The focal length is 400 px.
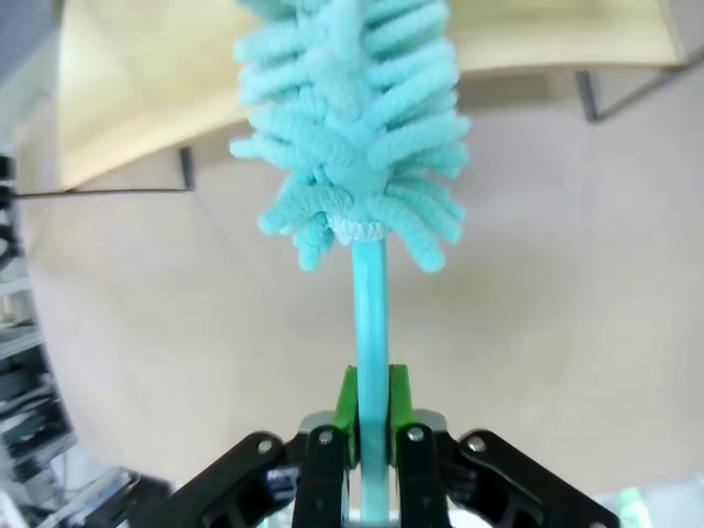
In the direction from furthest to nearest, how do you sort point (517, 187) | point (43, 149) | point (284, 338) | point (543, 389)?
1. point (43, 149)
2. point (284, 338)
3. point (543, 389)
4. point (517, 187)

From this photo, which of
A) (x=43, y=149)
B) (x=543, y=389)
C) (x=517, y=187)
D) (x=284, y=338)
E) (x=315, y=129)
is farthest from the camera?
(x=43, y=149)

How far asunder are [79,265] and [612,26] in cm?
61.4

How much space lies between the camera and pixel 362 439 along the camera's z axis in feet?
0.380

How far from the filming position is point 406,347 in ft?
1.186

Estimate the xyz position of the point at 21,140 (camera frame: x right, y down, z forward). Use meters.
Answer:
(-0.553, -0.226, 0.474)

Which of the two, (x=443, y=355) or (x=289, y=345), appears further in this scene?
(x=289, y=345)

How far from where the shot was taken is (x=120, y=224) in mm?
430

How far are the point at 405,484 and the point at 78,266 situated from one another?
55.4 centimetres

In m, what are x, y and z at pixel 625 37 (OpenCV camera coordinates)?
(0.131, -0.112, 0.131)

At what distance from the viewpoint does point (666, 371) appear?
294mm

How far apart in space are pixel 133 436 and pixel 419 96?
60.9 centimetres

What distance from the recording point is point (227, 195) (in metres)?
0.382

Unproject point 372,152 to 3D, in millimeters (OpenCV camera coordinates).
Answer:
(6, -33, 105)

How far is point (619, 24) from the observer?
13.0 cm

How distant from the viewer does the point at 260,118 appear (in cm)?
10.7

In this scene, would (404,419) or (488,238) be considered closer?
(404,419)

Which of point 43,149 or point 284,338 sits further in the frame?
point 43,149

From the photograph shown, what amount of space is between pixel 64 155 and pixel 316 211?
0.812 ft

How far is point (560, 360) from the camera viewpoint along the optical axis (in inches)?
12.74

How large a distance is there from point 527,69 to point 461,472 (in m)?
0.169

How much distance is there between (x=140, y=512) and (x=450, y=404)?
199.9 centimetres

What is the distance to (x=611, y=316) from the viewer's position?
0.303 m
